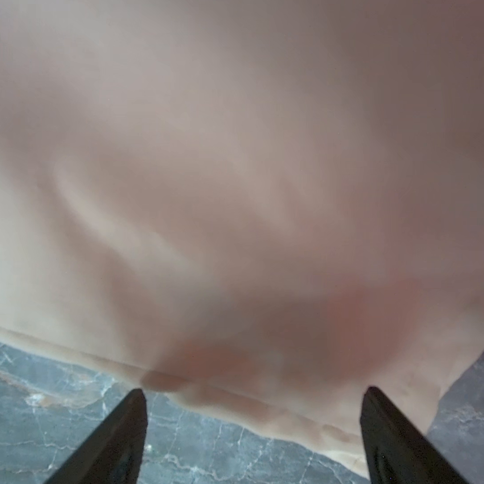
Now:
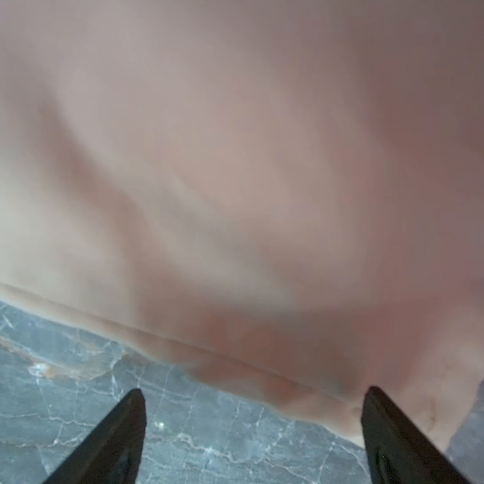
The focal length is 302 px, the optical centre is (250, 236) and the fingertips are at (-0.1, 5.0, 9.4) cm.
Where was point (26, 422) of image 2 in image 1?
[23, 449]
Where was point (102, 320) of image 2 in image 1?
[92, 357]
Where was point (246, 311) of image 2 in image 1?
[223, 341]
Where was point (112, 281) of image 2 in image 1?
[101, 323]
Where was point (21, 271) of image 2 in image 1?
[21, 318]
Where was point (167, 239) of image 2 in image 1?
[149, 284]
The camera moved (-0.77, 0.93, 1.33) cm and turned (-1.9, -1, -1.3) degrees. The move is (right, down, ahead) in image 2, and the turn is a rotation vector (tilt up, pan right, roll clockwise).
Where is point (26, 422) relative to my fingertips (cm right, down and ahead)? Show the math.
Same point in image 1: (23, 449)
Lens distortion: small
With the camera's turn undone = (23, 449) rotated by (1.9, 1, 1.3) degrees = (31, 427)
Disparity in x = 31 - 26 = 5 px, too small to triangulate
Estimated depth ≈ 11.0 cm
Right of the camera ≈ -8.2 cm
Down from the camera ≈ 6.4 cm
Offset = (right, down, depth) - fingertips = (-8.2, 6.4, 11.0) - (-0.1, 5.0, 9.4) = (-8.1, 1.4, 1.6) cm
Would closing now pinch that exact spot? no
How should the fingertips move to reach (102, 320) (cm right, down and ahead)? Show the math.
Same point in image 1: (92, 357)
Lens distortion: small, but non-square pixels can throw off triangulation
Estimated depth ≈ 10.2 cm
Right of the camera = (x - centre x) × depth / focal length = (102 - 250) × 10.2 / 302 = -5.0 cm
Down from the camera = (y - centre y) × depth / focal length = (320 - 236) × 10.2 / 302 = 2.8 cm
Offset = (right, down, depth) - fingertips = (-5.0, 2.8, 10.2) - (-0.1, 5.0, 9.4) = (-4.9, -2.2, 0.8) cm
Would closing now pinch that exact spot? no
